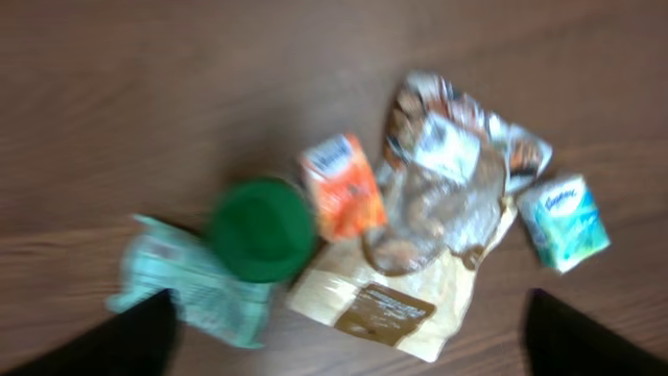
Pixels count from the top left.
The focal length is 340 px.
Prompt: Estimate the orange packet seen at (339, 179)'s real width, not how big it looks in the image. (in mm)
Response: About 50 millimetres across.

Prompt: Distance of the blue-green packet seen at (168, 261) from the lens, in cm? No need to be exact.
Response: The blue-green packet seen at (168, 261) sits about 26 centimetres away.

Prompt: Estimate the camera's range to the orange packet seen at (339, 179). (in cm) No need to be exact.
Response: Close to 26 centimetres.

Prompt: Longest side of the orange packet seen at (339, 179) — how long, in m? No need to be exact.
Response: I'd guess 0.08 metres.

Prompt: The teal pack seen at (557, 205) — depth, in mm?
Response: That's 286 millimetres.

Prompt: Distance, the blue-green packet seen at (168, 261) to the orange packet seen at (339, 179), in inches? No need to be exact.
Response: I get 6 inches.

